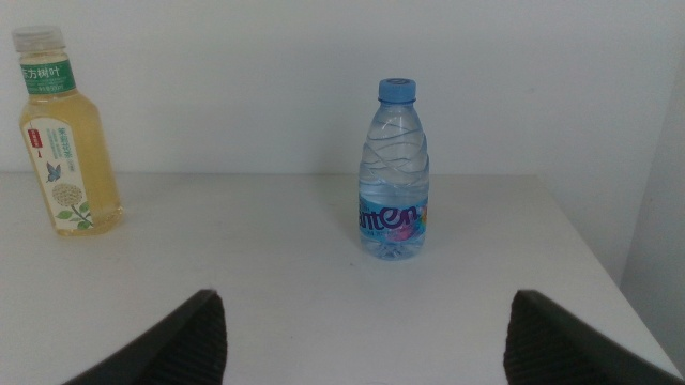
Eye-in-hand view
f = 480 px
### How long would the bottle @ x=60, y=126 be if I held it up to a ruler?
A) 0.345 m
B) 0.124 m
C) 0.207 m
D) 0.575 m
C) 0.207 m

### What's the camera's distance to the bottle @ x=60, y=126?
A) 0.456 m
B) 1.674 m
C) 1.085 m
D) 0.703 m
A) 0.456 m

